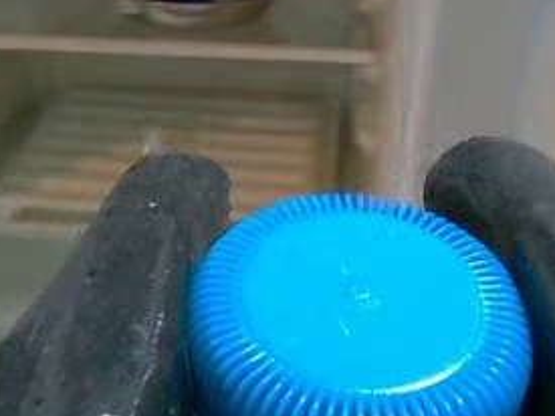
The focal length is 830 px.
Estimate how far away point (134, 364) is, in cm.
6.1
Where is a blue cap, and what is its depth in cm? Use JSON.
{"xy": [362, 340], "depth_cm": 6.6}
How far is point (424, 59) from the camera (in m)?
0.391
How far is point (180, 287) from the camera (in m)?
0.071
